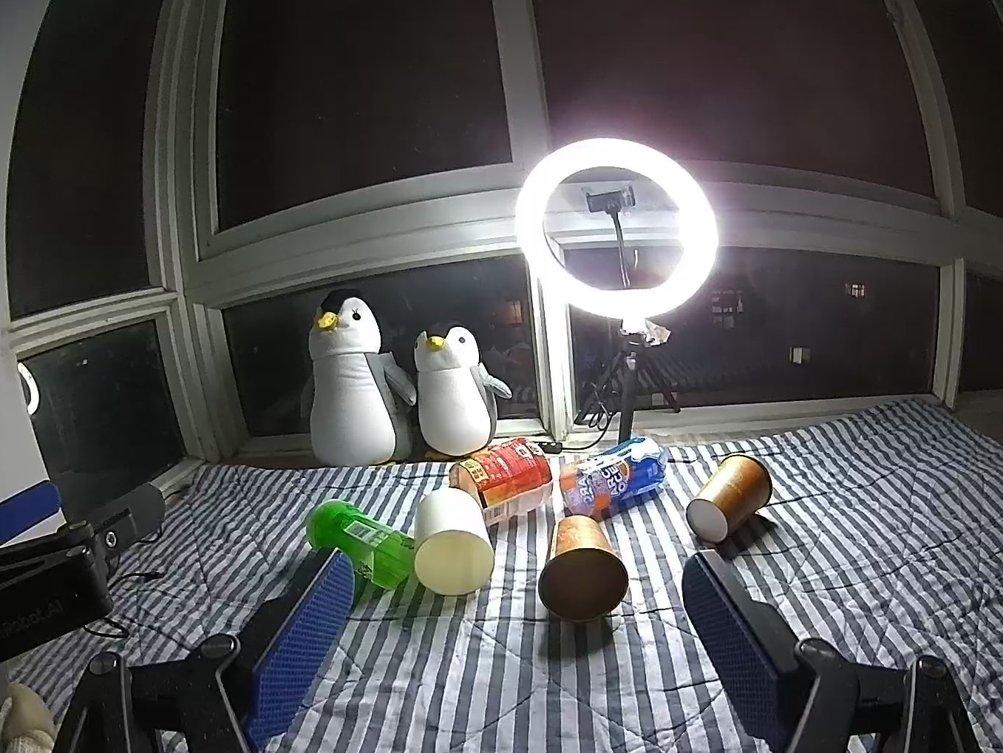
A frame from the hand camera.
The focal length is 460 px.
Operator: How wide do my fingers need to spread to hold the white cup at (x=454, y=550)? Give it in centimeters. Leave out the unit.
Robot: 6.7
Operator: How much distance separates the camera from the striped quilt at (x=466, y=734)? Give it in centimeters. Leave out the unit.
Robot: 26.4
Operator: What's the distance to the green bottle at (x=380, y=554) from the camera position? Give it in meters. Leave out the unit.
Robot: 0.413
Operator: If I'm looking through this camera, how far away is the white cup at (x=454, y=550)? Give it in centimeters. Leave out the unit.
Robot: 40.1
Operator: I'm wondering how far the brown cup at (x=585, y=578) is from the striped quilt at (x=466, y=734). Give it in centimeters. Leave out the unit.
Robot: 15.9
